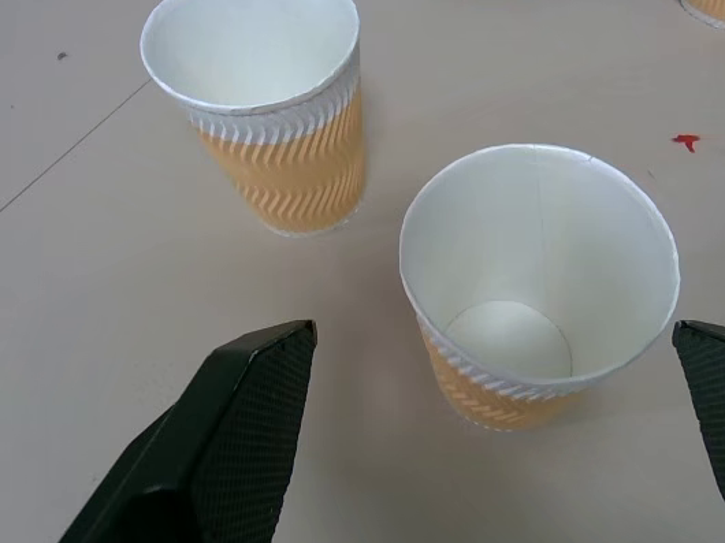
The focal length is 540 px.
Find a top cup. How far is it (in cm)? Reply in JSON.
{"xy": [251, 45], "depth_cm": 21.5}
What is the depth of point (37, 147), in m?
0.276
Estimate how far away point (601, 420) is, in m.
0.207
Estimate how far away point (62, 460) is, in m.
0.205
